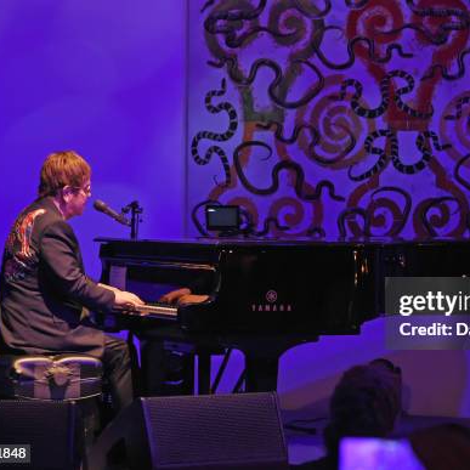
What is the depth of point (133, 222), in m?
9.242
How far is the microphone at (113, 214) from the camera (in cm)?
843.0
